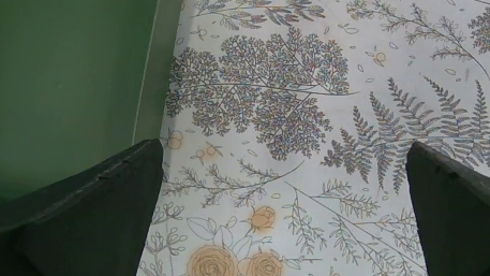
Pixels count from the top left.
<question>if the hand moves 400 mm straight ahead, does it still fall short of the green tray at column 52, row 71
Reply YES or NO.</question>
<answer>NO</answer>
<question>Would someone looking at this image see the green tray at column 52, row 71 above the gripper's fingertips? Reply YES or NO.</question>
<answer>YES</answer>
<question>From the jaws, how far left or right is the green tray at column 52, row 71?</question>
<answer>Left by 191 mm</answer>
